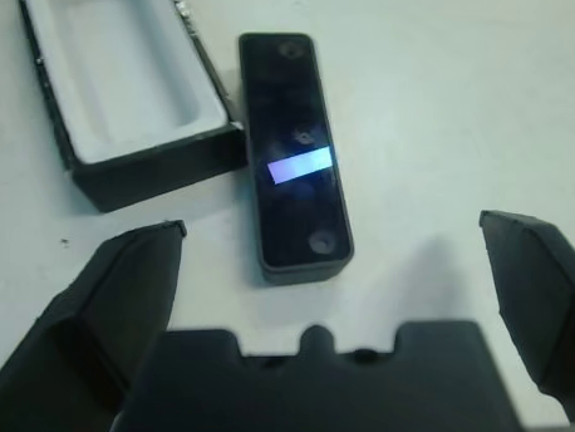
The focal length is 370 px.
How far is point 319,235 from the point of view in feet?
0.354

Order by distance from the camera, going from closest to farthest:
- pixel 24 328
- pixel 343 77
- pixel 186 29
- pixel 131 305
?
pixel 131 305 → pixel 24 328 → pixel 186 29 → pixel 343 77

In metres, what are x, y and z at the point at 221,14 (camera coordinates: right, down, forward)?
(-0.028, -0.086, 0.170)

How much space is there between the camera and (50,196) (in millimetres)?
128

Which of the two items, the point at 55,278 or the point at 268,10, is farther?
the point at 268,10

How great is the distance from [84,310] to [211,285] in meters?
0.046

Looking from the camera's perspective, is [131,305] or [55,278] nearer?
[131,305]

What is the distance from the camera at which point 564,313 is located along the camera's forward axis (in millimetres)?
70

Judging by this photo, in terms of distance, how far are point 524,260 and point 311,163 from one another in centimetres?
6.5

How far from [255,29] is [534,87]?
128mm

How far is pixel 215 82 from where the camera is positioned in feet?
0.407

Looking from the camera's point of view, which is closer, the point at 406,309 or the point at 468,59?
the point at 406,309

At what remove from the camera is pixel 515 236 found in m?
0.091

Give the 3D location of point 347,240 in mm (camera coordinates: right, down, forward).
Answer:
(17, 7, 108)

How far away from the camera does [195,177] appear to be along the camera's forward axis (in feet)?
0.428

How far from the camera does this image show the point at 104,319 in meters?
0.079

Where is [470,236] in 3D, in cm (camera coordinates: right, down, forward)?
(6.7, 0.7, 13.0)

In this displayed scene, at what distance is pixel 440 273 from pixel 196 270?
8.1cm

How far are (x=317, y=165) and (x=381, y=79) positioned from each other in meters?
0.067

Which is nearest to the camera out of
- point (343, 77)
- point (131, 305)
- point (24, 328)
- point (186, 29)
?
point (131, 305)

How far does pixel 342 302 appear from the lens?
4.64 inches

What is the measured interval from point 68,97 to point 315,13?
4.37 inches

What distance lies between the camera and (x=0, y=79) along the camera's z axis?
147 mm
